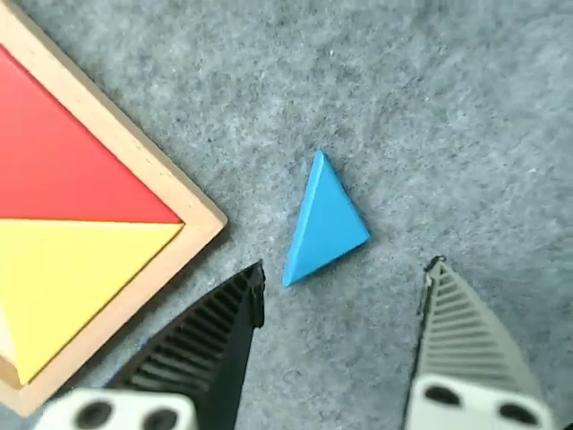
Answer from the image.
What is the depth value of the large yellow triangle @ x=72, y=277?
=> 14.5 cm
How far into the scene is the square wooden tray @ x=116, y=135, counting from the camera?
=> 13.1 cm
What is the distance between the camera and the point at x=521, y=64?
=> 12.5 cm
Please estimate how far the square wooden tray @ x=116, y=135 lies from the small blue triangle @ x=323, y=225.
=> 7.3 cm
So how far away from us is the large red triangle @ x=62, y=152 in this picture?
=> 13.2 cm
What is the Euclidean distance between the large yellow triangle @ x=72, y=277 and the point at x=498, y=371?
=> 13.5 cm
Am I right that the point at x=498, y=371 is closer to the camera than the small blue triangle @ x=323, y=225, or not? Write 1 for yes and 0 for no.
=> 1
